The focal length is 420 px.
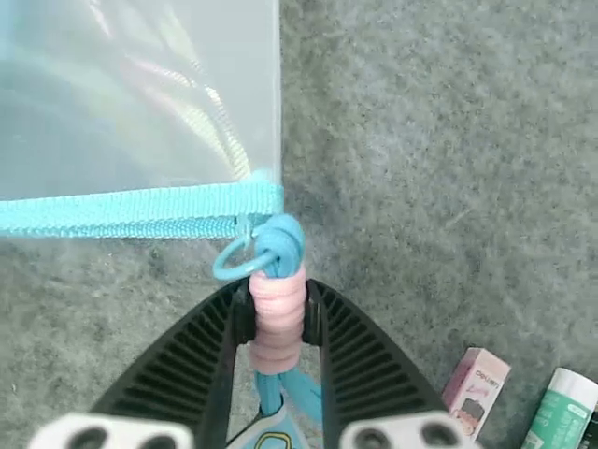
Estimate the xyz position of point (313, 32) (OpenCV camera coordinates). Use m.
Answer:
(0.003, -0.100, 0.220)

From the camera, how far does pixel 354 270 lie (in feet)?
0.671

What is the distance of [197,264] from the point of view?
19.3cm

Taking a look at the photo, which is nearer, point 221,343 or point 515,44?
point 221,343

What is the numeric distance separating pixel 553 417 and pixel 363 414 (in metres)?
0.161

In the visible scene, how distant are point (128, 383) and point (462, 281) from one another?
172mm

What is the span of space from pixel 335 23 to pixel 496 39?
0.307 feet

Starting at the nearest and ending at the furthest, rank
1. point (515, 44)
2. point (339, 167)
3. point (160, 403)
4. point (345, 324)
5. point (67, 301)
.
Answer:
1. point (160, 403)
2. point (345, 324)
3. point (67, 301)
4. point (339, 167)
5. point (515, 44)

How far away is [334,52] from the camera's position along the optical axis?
0.723ft

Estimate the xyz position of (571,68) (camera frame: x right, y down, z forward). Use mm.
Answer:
(153, -91, 245)

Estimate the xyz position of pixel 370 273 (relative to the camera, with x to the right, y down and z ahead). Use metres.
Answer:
(0.031, 0.024, 0.206)

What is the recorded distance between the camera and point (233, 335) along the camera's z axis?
0.353ft

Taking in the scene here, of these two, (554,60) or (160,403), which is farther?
(554,60)

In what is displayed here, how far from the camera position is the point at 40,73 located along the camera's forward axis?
0.194 m

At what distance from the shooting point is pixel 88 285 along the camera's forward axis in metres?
0.184

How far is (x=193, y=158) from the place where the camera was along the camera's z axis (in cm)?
19.8

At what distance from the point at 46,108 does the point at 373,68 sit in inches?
6.27

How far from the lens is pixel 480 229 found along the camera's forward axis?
219 mm

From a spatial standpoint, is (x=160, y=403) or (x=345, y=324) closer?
(x=160, y=403)

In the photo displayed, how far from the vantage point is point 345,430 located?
0.253ft

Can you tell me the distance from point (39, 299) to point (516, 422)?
227 mm

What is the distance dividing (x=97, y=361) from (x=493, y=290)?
0.189 meters

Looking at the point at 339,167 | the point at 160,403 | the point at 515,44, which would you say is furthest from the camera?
the point at 515,44
